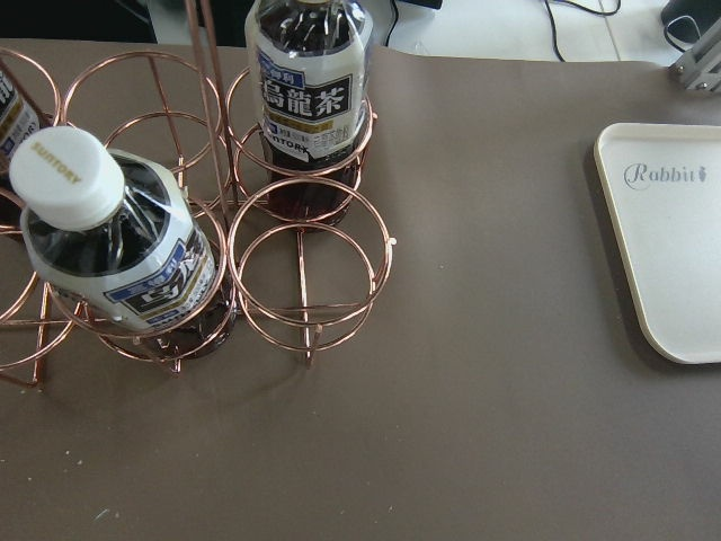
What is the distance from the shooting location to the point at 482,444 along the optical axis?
369 millimetres

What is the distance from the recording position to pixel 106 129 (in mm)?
413

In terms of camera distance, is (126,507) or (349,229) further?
(349,229)

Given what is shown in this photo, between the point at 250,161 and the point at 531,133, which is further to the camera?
the point at 531,133

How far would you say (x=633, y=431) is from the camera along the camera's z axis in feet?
1.274

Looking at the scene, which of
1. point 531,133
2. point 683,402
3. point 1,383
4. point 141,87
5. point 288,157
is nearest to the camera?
point 288,157

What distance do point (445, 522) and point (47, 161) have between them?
31.2 centimetres

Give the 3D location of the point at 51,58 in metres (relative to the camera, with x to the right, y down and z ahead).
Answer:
(-0.255, -0.177, 0.429)

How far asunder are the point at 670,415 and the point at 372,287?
0.247 m

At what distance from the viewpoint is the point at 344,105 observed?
272 millimetres

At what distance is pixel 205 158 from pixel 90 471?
0.237 metres

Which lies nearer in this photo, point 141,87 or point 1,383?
point 1,383

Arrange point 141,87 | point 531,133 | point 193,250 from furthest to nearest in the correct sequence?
point 531,133 → point 141,87 → point 193,250

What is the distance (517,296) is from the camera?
41.4 cm

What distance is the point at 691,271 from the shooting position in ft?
1.460

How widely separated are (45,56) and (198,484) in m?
0.362

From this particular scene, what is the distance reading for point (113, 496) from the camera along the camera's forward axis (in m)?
0.324

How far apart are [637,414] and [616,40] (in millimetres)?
519

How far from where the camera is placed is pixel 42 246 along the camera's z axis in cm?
19.2

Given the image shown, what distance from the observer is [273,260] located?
394mm

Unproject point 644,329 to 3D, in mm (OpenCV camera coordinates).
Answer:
(223, 44, 412)

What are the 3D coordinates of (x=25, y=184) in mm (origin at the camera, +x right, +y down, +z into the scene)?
(-104, -28, 162)

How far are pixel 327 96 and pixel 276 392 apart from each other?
20.2 cm
